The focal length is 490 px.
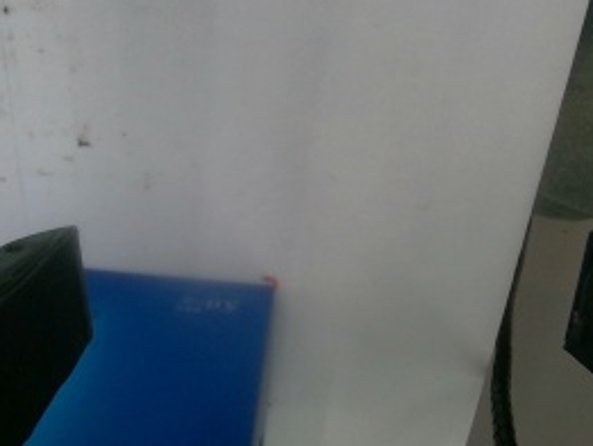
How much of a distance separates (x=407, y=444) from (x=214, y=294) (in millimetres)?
182

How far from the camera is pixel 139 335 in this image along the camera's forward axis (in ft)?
0.792

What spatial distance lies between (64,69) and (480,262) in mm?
260

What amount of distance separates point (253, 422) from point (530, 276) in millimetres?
1013

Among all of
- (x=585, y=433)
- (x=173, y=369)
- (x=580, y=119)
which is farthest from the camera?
(x=585, y=433)

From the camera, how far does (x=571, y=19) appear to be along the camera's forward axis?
9.81 inches

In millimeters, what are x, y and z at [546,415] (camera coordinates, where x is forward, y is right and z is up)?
(1209, 605, -466)

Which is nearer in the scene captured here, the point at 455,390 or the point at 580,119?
the point at 455,390

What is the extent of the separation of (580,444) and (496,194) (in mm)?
1264

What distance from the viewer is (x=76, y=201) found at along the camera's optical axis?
0.288m

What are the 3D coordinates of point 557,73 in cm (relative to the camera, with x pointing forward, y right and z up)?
(25.8, 13.4, 7.7)

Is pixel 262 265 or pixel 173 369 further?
pixel 262 265

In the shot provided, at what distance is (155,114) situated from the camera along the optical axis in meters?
0.269

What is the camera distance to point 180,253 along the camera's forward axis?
0.299 metres

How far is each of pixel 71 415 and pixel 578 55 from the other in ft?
1.350

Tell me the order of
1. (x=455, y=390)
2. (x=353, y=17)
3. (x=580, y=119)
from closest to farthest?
(x=353, y=17), (x=455, y=390), (x=580, y=119)

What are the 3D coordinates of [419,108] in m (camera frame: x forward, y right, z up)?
(0.266, 0.065, 0.061)

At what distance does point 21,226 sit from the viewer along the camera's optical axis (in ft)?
0.966

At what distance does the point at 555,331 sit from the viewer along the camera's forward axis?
1.120m

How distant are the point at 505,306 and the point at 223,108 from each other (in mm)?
209

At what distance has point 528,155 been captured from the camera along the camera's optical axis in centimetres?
27.4

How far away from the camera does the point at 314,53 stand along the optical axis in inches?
10.11

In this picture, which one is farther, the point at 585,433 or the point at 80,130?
the point at 585,433
